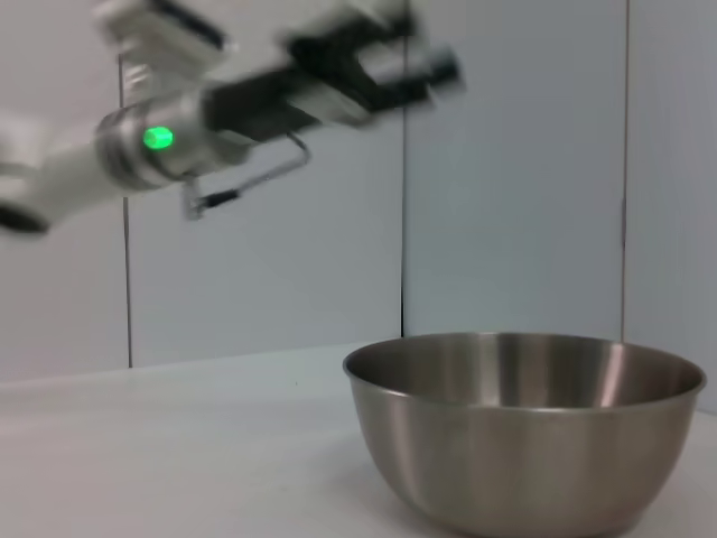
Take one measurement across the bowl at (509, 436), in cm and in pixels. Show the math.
True span ≈ 17.7 cm
Opposite edges: (364, 436), (686, 436)
Span in pixels = 686 - 364 = 322 px
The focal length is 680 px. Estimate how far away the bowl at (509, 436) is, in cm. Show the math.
Distance = focal length × true span / span in pixels = 680 × 17.7 / 322 = 37.4 cm
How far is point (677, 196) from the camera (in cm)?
64.0
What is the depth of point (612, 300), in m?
0.713
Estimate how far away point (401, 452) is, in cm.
38.6
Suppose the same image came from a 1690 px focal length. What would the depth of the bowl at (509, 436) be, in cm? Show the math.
Distance = focal length × true span / span in pixels = 1690 × 17.7 / 322 = 92.9 cm
